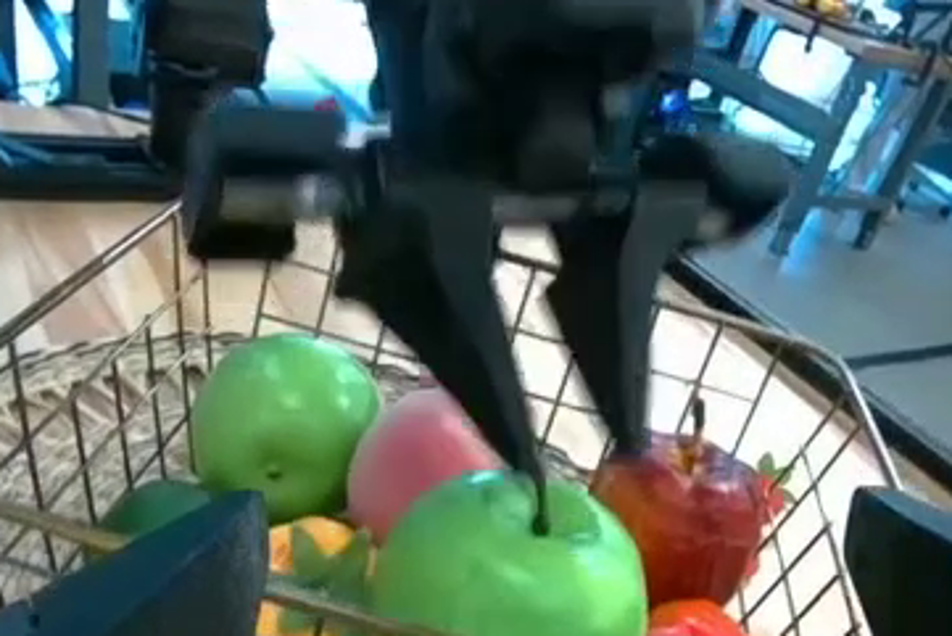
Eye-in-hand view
In the photo, compared with the green apple near column 288, row 397, is the red apple near column 694, row 502 down or up?
Answer:
Down.
How do I get the red apple near column 694, row 502 to the location of the basket near column 61, row 447? Answer in camera directions: left/right, up/down, forward/back.
Answer:
0.276 metres to the left / 0.017 metres up / 0.063 metres forward.
Is the green apple near column 288, row 397 to be moved right or left in the image to line up with the gripper, which stays still?
Answer:
Right.
Does forward motion of 0.1 metres put the gripper's fingertips on the near side of the point level with the green apple near column 288, row 397? Reply YES or NO.
Answer:
YES.
